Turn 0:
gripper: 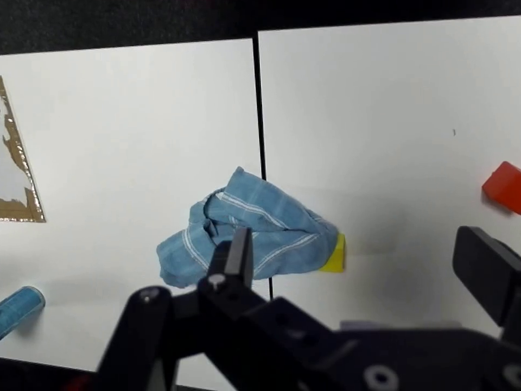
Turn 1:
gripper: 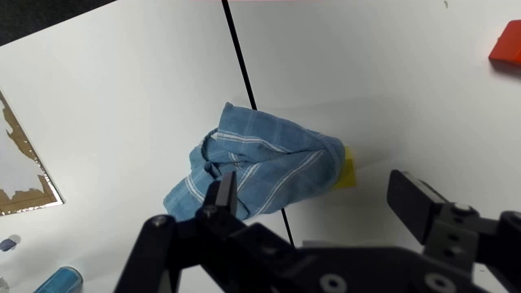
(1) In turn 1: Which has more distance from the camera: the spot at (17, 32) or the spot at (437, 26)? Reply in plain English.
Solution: The spot at (17, 32) is the more distant one.
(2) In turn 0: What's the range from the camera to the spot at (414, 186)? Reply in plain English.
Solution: The camera is 57.4 cm from the spot at (414, 186).
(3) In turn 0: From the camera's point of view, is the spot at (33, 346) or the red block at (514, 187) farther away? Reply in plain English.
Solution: The spot at (33, 346), it's more distant.
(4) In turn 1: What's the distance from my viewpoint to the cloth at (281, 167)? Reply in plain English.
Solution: Close to 43.3 cm.
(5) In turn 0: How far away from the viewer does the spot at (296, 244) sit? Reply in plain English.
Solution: Its depth is about 59.8 cm.
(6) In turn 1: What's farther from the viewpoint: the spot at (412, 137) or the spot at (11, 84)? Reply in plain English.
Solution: The spot at (11, 84) is the farther one.
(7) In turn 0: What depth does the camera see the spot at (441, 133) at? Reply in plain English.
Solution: Maybe 53.6 cm.
